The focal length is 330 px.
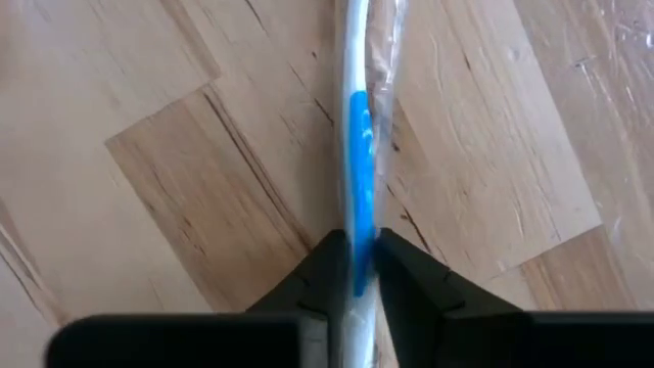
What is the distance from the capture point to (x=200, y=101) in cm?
9.0

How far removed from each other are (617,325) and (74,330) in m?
0.06

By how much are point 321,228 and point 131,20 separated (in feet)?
0.25

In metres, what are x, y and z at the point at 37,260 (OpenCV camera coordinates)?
(-0.088, 0.023, 0.097)

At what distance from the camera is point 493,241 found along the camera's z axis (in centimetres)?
9.9

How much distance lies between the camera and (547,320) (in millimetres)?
35

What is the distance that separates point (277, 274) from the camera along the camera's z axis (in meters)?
0.10

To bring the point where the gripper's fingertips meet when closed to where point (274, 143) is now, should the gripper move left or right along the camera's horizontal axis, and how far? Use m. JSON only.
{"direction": "left", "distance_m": 0.027}

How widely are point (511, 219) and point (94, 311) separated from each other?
0.424ft

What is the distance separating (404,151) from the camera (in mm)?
93

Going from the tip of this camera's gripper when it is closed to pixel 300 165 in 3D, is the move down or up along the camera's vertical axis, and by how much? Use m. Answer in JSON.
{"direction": "up", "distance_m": 0.024}

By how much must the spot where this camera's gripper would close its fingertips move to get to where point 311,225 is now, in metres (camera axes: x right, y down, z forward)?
(-0.017, -0.006, -0.013)

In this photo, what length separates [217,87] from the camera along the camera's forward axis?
8.9cm

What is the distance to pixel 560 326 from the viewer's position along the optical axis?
0.04 m

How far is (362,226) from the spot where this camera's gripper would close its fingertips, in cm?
2.1

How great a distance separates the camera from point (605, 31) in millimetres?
89

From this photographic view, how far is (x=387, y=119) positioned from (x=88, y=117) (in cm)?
8.3

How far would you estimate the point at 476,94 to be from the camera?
0.299 ft

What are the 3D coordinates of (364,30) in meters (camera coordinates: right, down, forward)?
(0.008, -0.040, 0.085)

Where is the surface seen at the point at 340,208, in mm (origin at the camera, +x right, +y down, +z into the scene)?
(2, 7, 95)

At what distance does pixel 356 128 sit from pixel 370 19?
1.16 inches

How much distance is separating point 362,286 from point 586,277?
0.231 feet
